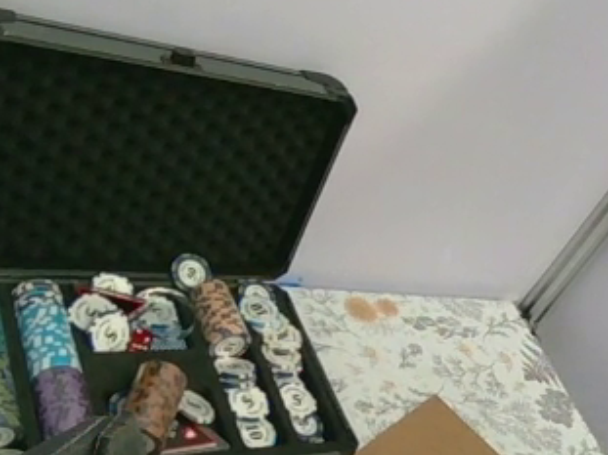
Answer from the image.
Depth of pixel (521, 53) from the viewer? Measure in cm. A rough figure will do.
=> ~83 cm
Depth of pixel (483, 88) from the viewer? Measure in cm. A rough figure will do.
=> ~85 cm
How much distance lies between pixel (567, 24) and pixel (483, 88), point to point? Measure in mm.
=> ~101 mm
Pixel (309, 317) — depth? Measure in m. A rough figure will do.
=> ~0.92 m
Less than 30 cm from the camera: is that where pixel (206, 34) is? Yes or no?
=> no
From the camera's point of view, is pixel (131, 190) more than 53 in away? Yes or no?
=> no
